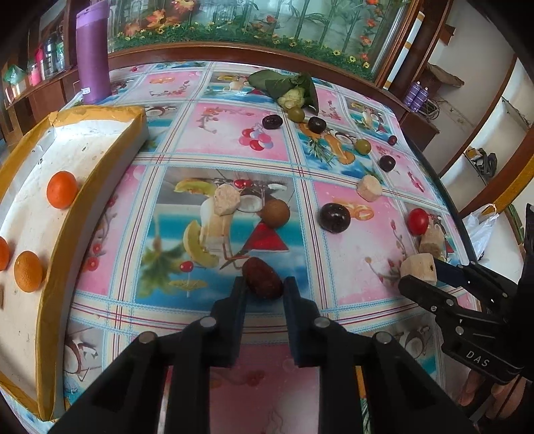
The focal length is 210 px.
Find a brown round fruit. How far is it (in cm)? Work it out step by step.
Pixel: (275, 214)
Edges: (265, 223), (286, 203)
Apparent size = sqrt((286 - 265)^2 + (223 - 203)^2) = 29 px
Actual size: about 2.2 cm
Distance from the camera = focal length * actual size / apparent size = 210 * 2.2 / 29 = 15.9 cm
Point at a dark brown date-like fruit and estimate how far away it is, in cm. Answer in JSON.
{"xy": [262, 279], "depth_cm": 12.1}
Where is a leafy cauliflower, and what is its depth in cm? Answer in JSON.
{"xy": [293, 90], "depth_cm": 26.6}
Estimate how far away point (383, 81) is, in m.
0.887
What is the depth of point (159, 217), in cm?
14.7
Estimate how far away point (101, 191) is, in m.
0.122
